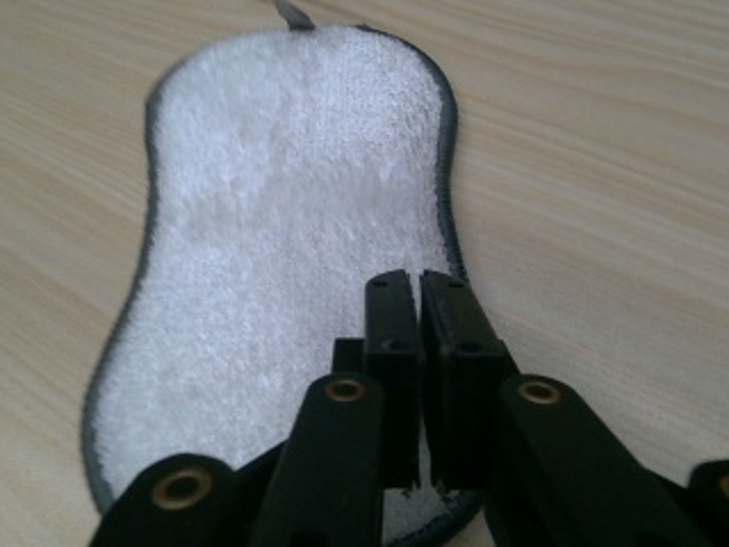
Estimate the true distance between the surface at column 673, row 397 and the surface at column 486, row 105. ~10.4 cm.
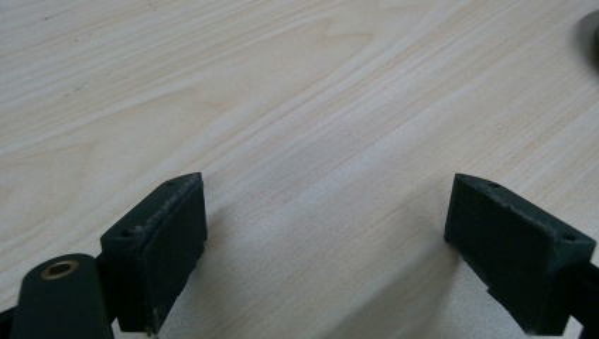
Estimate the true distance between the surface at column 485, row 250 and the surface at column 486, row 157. ~5.8 cm.
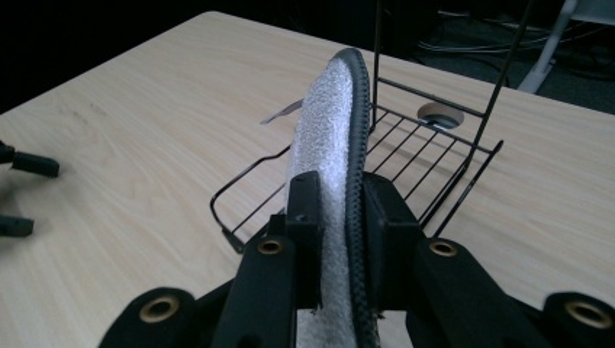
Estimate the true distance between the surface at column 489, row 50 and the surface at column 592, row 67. ~38.3 cm.
